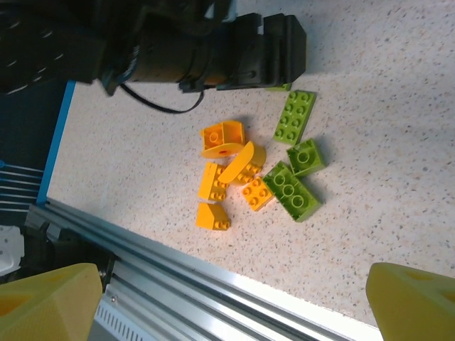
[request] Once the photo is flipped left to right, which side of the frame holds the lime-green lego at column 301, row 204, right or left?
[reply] Left.
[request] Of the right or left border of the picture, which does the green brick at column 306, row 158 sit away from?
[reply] Left.
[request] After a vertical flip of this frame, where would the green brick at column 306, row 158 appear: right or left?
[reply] Right.
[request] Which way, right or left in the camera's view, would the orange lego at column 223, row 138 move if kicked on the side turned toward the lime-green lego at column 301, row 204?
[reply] Left.
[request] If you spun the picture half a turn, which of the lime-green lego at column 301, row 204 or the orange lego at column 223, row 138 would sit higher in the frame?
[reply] The lime-green lego.
